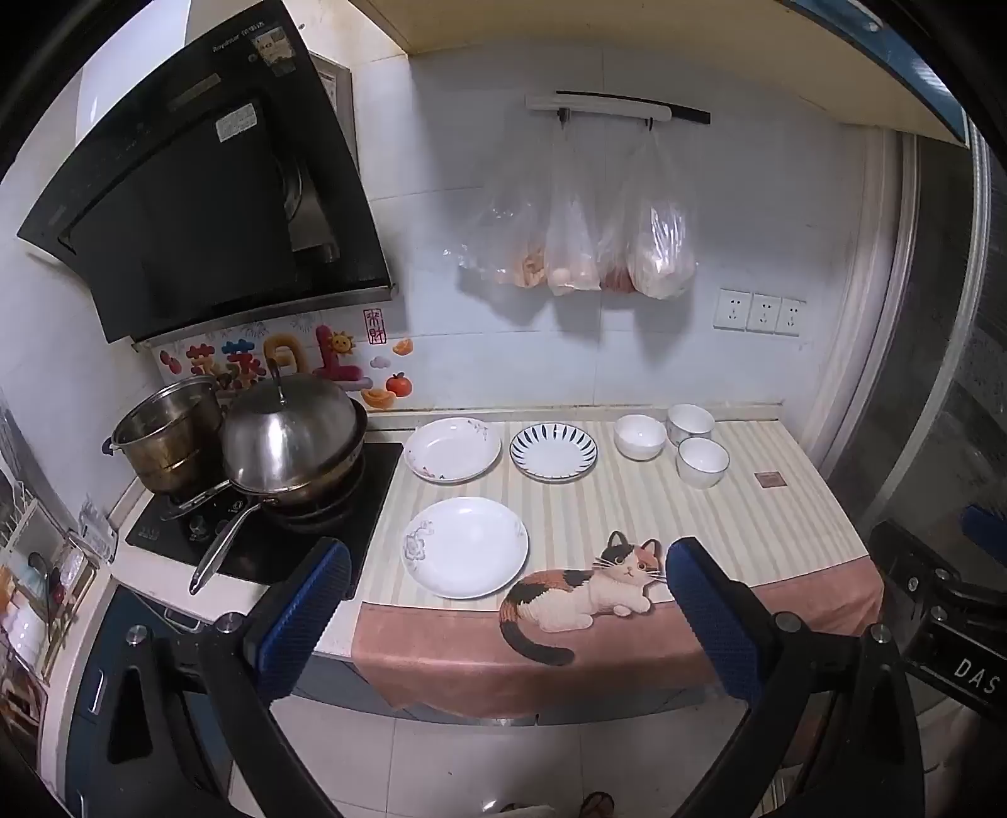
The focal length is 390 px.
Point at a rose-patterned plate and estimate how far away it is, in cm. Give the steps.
Location: (463, 546)
Opposite edges: (401, 548), (528, 548)
Apparent span = 528 - 401 = 127 px
True span ≈ 20.6 cm
Distance from the camera = focal length * true span / apparent span = 390 * 20.6 / 127 = 63.3 cm
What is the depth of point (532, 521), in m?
0.655
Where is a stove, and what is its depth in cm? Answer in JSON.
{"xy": [267, 552], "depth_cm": 58.5}
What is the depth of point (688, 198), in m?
0.513
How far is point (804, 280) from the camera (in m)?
0.634
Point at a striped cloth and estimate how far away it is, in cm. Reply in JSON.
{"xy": [763, 535], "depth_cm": 57.7}
